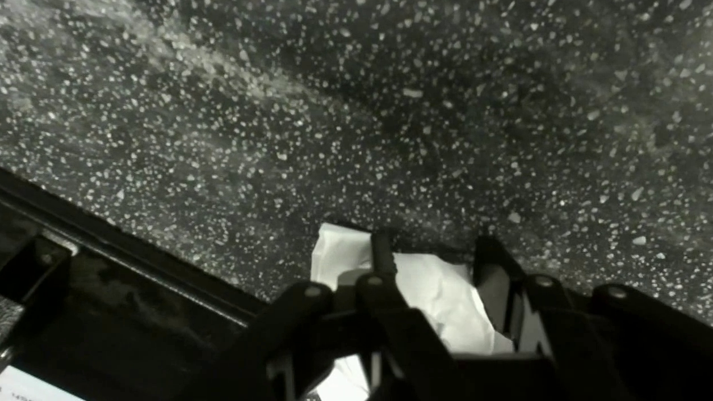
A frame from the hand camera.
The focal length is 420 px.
depth at pixel column 391, row 209: 7 inches
camera range to pixel column 468, row 276: 7 inches
distance from pixel column 391, row 209 to pixel column 16, row 225: 7 inches
farther one between pixel column 16, row 225 and pixel column 433, row 340: pixel column 16, row 225
pixel column 626, row 34 depth estimate: 5 inches
